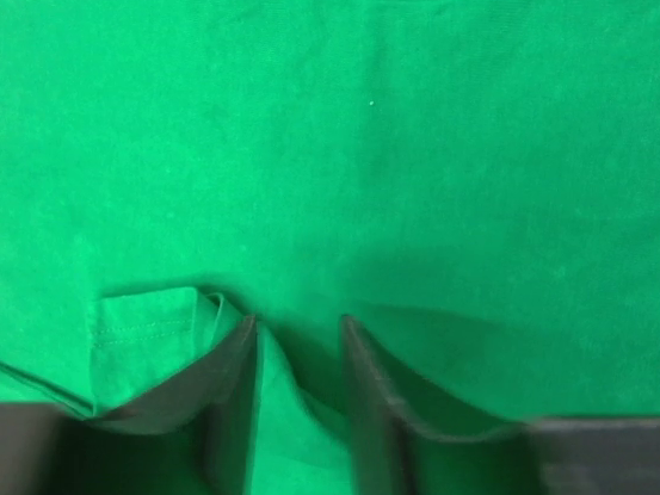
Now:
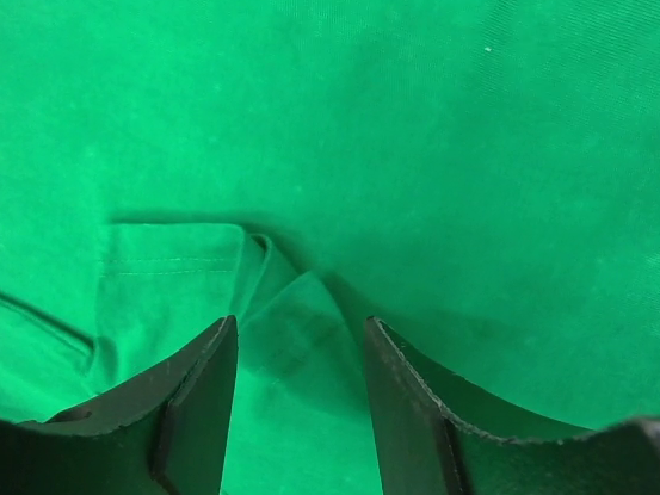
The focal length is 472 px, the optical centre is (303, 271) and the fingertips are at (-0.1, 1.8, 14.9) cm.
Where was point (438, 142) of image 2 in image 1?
[350, 189]
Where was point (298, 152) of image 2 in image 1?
[238, 215]
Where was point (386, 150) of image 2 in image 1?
[308, 204]
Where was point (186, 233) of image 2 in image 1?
[156, 299]
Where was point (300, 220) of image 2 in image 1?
[248, 276]
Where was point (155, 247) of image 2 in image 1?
[133, 315]
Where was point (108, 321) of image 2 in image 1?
[102, 388]
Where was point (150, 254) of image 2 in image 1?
[130, 322]
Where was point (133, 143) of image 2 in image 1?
[110, 227]
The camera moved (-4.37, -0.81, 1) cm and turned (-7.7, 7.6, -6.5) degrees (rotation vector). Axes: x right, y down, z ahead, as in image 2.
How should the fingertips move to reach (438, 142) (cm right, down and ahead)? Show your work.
Same point in image 1: (350, 189)
Lens distortion: small
Without the rotation = (350, 189) rotated by (7.7, -7.6, 6.5) degrees = (301, 125)
Shift in x = 301 − 438 = -137 px
Pixels from centre = 301 − 303 = -2 px
Depth = (focal length × move right − pixels from centre × move ahead) ÷ shift = (472 × (-4.37) − (-2) × 1) ÷ (-137) = (-2062.64 − (-2)) ÷ (-137) = -2060.64 ÷ (-137) = 15.0 cm
Right of the camera = (x − centre x) × depth ÷ focal length = (438 − 303) × 15.0 ÷ 472 = 4.3 cm
Down from the camera = (y − centre y) × depth ÷ focal length = (142 − 271) × 15.0 ÷ 472 = -4.1 cm
Offset = (right, down, depth) − fingertips = (4.3, -4.1, 15.0) − (-0.1, 1.8, 14.9) = (4.4, -5.9, 0.1) cm
Between the fingers? no
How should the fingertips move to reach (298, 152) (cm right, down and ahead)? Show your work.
Same point in image 1: (238, 215)
Lens distortion: small
Without the rotation = (238, 215) rotated by (7.7, -7.6, 6.5) degrees = (181, 136)
Shift in x = 181 − 298 = -117 px
Pixels from centre = 181 − 303 = -122 px
Depth = (focal length × move right − pixels from centre × move ahead) ÷ shift = (472 × (-4.37) − (-122) × 1) ÷ (-117) = (-2062.64 − (-122)) ÷ (-117) = -1940.64 ÷ (-117) = 16.6 cm
Right of the camera = (x − centre x) × depth ÷ focal length = (298 − 303) × 16.6 ÷ 472 = -0.2 cm
Down from the camera = (y − centre y) × depth ÷ focal length = (152 − 271) × 16.6 ÷ 472 = -4.2 cm
Offset = (right, down, depth) − fingertips = (-0.2, -4.2, 16.6) − (-0.1, 1.8, 14.9) = (-0.1, -6.0, 1.7) cm
Between the fingers? no
